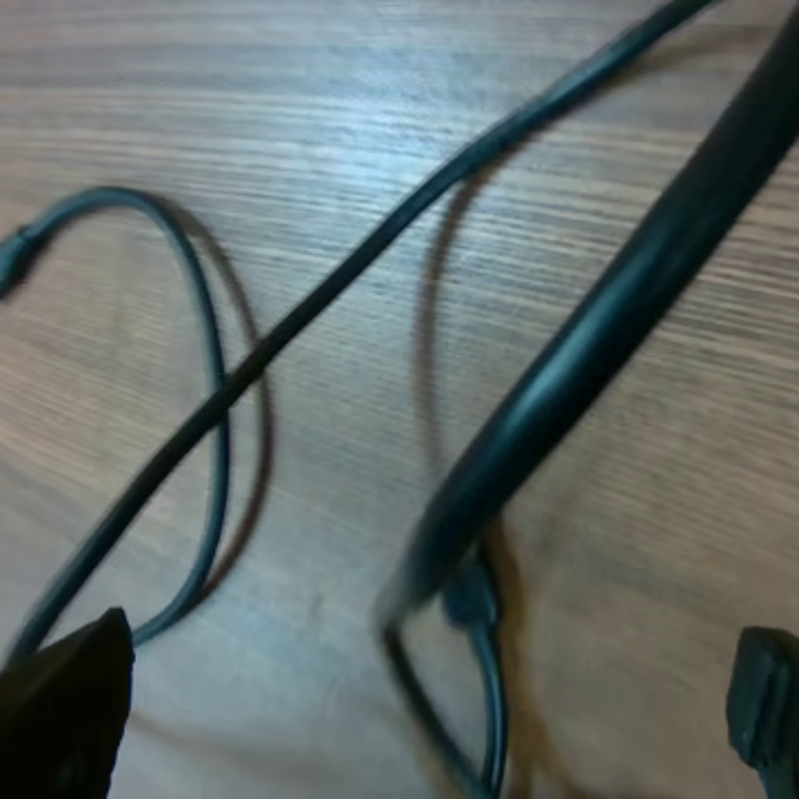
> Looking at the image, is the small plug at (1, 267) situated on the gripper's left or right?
left
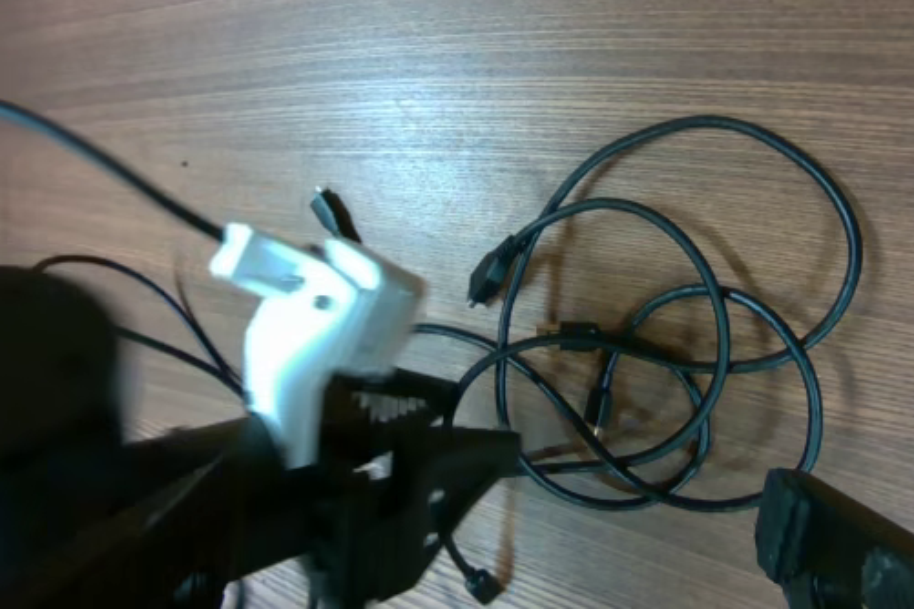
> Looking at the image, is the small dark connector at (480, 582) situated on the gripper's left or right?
left
